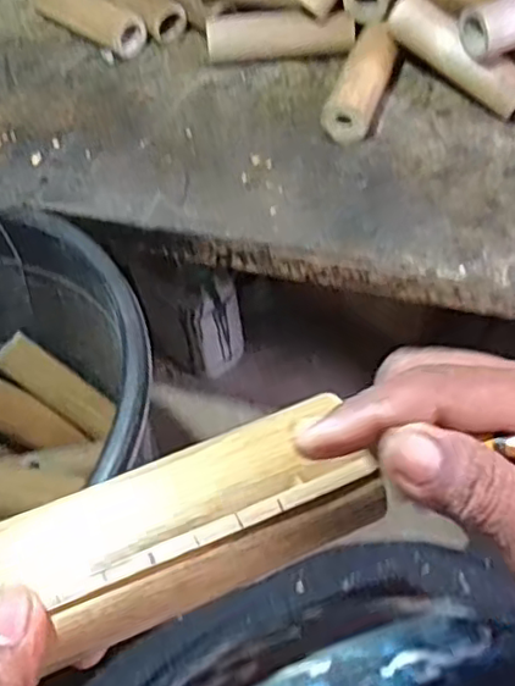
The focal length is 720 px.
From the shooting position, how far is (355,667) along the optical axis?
12.29 inches

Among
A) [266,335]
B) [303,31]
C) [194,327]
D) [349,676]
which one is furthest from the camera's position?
[266,335]

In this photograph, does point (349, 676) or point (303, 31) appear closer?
point (349, 676)

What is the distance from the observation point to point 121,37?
89.8cm

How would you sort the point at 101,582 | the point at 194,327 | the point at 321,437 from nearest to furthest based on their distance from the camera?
the point at 321,437 → the point at 101,582 → the point at 194,327

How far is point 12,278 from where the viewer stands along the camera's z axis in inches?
33.27

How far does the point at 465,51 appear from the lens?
0.785 meters

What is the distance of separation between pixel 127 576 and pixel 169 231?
0.516 metres

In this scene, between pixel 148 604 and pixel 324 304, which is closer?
pixel 148 604

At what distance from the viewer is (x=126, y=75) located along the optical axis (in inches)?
35.89

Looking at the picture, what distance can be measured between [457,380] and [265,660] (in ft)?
0.577

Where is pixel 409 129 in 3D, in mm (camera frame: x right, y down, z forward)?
(173, -243, 808)

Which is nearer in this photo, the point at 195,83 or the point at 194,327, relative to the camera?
the point at 195,83

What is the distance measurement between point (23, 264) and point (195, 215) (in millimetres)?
216

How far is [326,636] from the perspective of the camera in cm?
33.3

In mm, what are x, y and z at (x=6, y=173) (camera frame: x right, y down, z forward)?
(-280, -189, 797)

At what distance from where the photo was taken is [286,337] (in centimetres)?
124.3

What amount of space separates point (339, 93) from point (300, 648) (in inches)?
24.14

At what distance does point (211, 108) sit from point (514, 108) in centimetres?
34.9

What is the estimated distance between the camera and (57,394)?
3.101 ft

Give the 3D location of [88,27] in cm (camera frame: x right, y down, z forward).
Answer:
(-21.9, -40.8, 90.8)

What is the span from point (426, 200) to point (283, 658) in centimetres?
52.4

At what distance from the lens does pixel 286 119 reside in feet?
2.720
